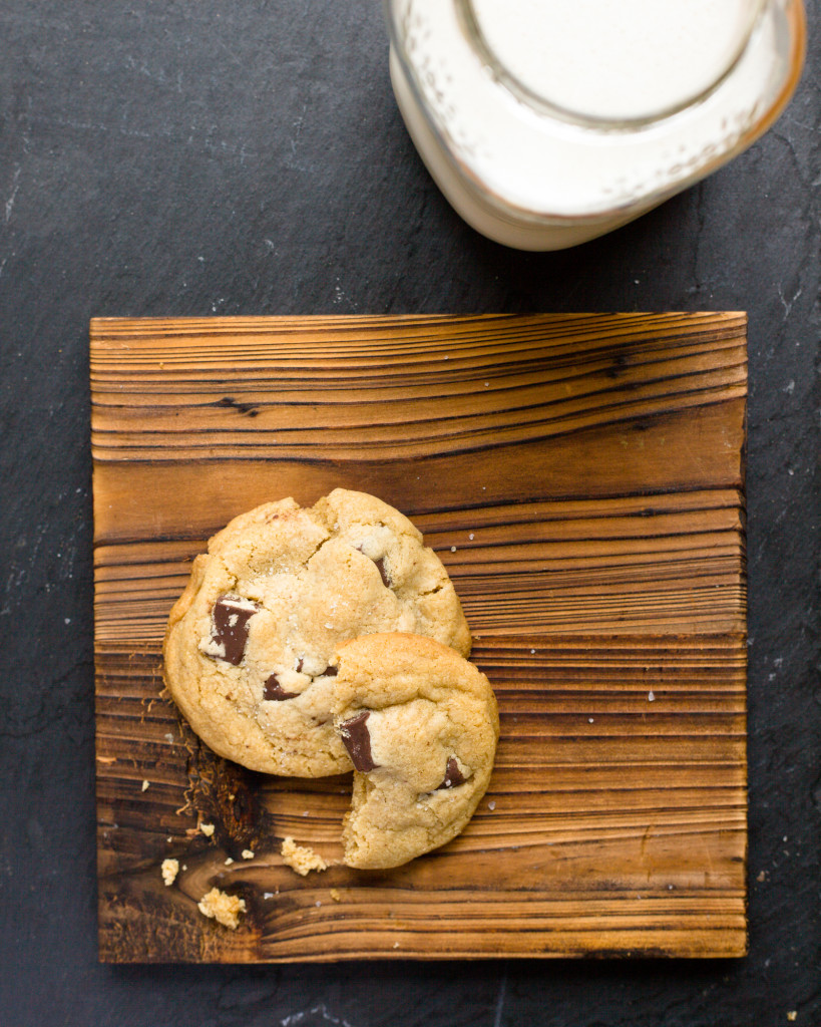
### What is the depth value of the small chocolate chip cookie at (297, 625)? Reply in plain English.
The estimated depth of the small chocolate chip cookie at (297, 625) from the camera is 295 mm.

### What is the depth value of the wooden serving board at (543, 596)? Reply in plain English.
The estimated depth of the wooden serving board at (543, 596) from the camera is 313 mm.

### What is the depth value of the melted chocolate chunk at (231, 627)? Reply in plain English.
The estimated depth of the melted chocolate chunk at (231, 627) from the camera is 292 mm.

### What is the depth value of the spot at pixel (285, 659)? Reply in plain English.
The estimated depth of the spot at pixel (285, 659) from the camera is 293 mm.

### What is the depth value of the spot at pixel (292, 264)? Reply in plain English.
The estimated depth of the spot at pixel (292, 264) from the camera is 321 mm.

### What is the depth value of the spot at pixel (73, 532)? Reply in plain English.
The estimated depth of the spot at pixel (73, 532) from the camera is 327 mm.

